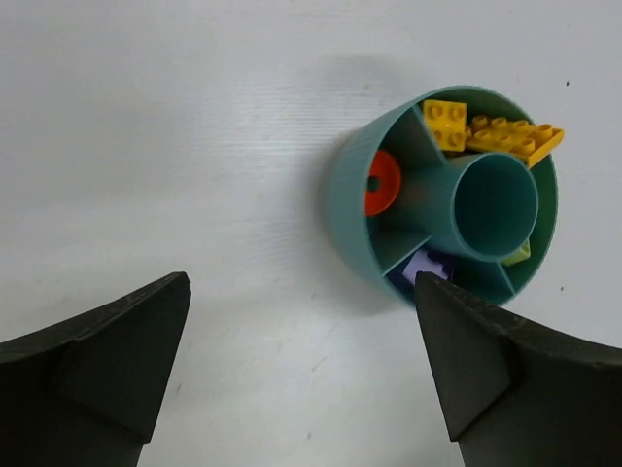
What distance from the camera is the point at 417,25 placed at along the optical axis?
0.323m

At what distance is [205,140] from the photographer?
28.3 centimetres

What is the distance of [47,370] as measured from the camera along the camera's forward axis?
0.238 feet

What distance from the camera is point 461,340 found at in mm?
105

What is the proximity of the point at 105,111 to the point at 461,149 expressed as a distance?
0.246 metres

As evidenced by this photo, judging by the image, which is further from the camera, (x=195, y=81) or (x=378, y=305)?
(x=378, y=305)

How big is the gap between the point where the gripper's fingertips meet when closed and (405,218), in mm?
134

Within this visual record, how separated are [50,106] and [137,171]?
6.8cm

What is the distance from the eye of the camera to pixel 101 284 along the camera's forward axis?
272 mm

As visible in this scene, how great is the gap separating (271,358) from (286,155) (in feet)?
0.543

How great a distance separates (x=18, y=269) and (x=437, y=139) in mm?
295

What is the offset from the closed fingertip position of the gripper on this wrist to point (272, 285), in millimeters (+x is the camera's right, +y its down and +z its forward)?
(-27, 21, 158)

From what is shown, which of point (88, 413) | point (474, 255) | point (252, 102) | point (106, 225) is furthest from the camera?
point (252, 102)

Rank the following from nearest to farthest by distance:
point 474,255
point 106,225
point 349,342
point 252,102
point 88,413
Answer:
point 88,413 < point 474,255 < point 106,225 < point 252,102 < point 349,342

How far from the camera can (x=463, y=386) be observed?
104 millimetres

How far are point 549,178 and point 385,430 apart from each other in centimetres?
25.5

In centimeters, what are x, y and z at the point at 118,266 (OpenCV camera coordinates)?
(-14.2, 2.0, 27.4)

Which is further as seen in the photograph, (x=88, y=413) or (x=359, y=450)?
(x=359, y=450)

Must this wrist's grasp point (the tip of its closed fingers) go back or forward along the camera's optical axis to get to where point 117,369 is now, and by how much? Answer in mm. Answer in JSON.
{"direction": "back", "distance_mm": 51}

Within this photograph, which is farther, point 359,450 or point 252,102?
point 359,450

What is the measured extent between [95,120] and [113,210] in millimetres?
63

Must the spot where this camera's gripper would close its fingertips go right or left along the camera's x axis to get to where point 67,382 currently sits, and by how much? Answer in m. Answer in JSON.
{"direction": "left", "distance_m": 0.046}

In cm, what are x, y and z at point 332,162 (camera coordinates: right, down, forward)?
(1.6, -6.2, 31.2)

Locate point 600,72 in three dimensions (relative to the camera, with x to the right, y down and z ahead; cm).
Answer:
(29.2, -17.0, 38.4)

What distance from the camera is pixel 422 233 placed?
245mm

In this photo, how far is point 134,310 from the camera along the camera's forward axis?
0.352ft

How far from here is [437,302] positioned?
0.124 meters
